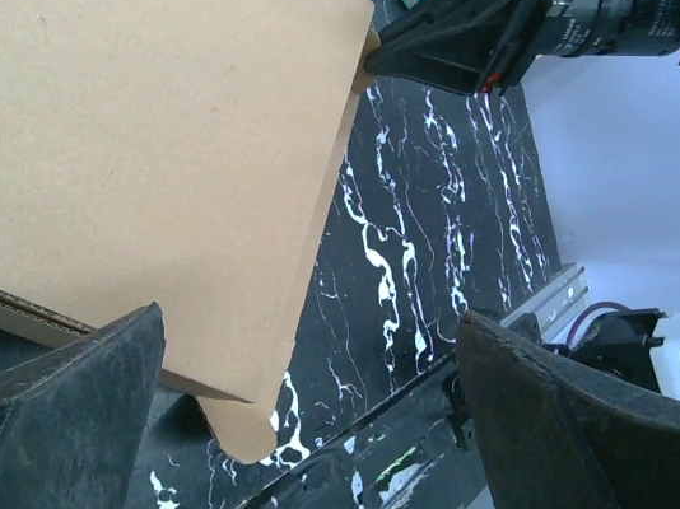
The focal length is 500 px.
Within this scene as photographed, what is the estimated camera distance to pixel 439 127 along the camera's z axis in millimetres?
492

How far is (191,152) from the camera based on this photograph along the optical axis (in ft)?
0.69

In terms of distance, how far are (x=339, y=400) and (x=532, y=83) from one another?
534 millimetres

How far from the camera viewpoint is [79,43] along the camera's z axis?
0.18 metres

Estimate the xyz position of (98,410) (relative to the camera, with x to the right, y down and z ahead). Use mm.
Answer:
(-51, 33, 101)

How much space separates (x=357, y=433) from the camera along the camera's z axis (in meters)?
0.36

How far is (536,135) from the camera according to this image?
0.67 meters

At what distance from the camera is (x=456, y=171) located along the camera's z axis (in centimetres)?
50.5

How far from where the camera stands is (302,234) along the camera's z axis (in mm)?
254

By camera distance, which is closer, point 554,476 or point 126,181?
point 554,476

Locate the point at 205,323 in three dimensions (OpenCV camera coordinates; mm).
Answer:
(-56, 29, 206)

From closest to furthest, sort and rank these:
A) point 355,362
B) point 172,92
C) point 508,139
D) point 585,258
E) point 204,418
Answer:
point 172,92, point 204,418, point 355,362, point 508,139, point 585,258

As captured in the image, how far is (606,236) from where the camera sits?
0.69 meters

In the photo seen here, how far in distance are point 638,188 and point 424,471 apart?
47.5cm

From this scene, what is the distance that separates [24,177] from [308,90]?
15.2 cm

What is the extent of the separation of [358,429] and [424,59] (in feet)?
0.86

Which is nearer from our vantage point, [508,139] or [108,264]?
[108,264]

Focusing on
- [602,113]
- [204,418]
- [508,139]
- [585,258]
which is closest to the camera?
[204,418]

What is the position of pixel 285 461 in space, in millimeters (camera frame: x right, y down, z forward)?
(-34, 128, 305)

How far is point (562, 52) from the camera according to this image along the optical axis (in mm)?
332

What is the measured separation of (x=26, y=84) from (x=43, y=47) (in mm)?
16

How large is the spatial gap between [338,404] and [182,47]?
24.3cm

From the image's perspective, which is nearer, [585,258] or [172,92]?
[172,92]
